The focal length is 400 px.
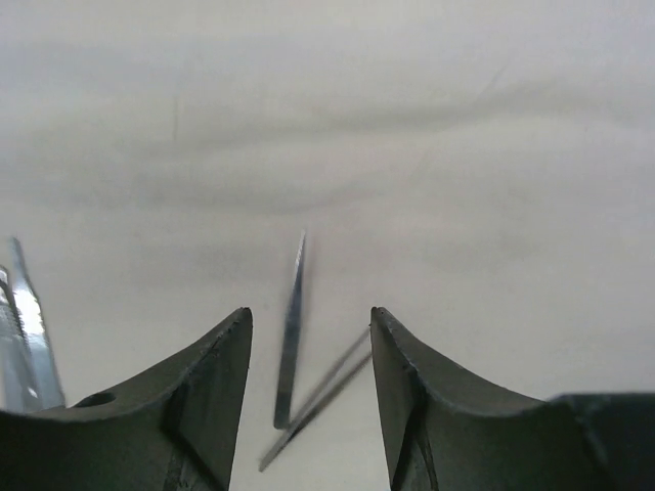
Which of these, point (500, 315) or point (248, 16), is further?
point (500, 315)

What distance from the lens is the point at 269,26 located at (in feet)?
0.654

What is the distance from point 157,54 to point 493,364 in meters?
0.259

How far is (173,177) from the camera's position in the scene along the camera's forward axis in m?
0.215

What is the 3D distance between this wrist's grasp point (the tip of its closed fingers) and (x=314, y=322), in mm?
91

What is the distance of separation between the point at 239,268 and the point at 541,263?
0.176m

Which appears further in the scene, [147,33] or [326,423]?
[326,423]

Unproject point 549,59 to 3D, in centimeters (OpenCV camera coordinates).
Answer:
(11.3, -9.9, 20.7)

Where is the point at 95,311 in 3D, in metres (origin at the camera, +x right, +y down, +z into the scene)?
(-0.139, 0.037, 0.231)

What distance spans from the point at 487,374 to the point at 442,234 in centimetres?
9.6

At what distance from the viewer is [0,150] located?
0.685ft

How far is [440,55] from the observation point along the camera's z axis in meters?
0.205

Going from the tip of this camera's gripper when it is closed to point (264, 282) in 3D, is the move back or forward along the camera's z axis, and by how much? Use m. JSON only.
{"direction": "forward", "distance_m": 0.082}

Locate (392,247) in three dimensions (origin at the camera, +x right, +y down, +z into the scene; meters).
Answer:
(0.033, -0.001, 0.228)

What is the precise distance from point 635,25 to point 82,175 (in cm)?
30.2

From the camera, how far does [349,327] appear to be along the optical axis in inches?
9.37

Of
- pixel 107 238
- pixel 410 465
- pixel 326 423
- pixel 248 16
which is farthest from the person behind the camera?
pixel 326 423

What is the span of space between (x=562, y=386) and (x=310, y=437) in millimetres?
165

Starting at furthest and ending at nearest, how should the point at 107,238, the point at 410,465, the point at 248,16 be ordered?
1. the point at 107,238
2. the point at 248,16
3. the point at 410,465

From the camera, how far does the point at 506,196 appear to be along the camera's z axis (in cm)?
22.4

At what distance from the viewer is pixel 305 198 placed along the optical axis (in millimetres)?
220

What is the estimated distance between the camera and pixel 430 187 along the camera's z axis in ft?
0.724

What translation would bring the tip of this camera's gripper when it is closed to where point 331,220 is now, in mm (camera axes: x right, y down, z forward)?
(6, -40, 75)

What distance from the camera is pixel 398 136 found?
21.3 centimetres

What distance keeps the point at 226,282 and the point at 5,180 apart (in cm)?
12.9

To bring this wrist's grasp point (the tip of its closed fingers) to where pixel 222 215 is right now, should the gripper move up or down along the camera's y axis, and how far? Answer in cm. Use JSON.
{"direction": "up", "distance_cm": 4.3}
